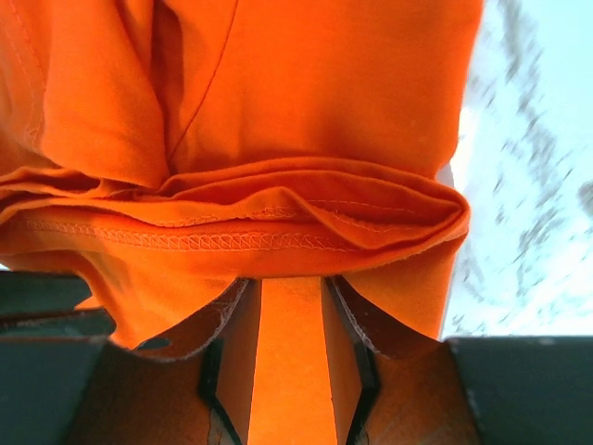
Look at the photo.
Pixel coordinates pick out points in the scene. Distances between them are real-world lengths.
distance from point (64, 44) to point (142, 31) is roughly 2.3 cm
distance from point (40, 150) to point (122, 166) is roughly 4.0 cm
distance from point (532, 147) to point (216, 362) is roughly 11.3 cm
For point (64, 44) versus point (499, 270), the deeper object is point (499, 270).
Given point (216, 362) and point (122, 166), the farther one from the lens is point (122, 166).
